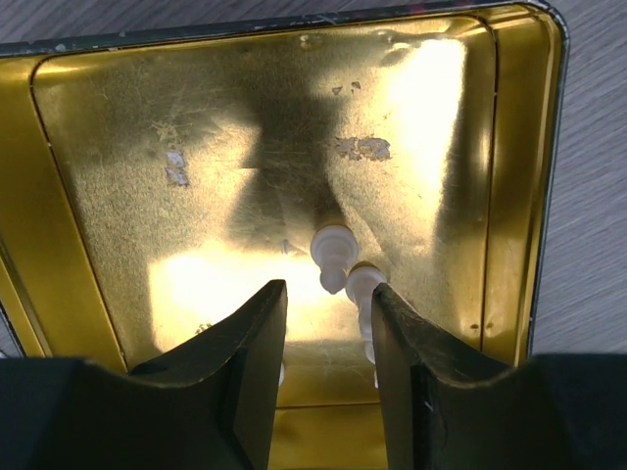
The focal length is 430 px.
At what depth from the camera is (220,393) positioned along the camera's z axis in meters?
0.066

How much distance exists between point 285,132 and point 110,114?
66 millimetres

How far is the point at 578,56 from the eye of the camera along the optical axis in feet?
0.479

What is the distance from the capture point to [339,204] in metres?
0.170

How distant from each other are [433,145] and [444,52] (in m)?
0.032

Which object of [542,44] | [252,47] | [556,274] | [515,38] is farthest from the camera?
[556,274]

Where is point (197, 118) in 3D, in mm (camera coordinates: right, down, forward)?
(-43, -43, 161)

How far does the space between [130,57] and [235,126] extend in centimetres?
4.3

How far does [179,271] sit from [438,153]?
11.9cm

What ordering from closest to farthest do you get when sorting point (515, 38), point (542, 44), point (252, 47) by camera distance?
point (542, 44) < point (515, 38) < point (252, 47)

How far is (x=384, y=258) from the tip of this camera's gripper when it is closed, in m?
0.040

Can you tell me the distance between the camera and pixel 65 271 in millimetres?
170

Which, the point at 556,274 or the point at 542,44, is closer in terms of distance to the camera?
the point at 542,44

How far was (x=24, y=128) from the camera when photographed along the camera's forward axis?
15.5 cm

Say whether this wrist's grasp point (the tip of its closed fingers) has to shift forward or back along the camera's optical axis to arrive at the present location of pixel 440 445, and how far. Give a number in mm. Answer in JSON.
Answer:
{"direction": "back", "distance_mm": 92}

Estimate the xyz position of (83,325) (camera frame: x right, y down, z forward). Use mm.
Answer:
(-94, 37, 178)

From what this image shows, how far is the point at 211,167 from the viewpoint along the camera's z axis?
0.168m

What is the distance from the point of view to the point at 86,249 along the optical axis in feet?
0.607

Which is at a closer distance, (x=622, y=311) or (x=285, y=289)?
(x=285, y=289)

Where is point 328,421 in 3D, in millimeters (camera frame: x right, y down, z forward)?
(8, 91, 206)

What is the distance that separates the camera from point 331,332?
0.194 metres

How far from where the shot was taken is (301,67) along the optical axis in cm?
15.1

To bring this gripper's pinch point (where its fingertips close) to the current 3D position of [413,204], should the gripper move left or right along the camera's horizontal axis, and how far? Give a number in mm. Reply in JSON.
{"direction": "right", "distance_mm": 36}

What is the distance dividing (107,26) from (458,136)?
133 millimetres

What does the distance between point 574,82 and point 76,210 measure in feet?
0.654

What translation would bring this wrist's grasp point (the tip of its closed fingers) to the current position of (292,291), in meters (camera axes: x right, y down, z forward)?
(-0.014, 0.005, 0.038)

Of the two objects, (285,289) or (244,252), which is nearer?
(285,289)
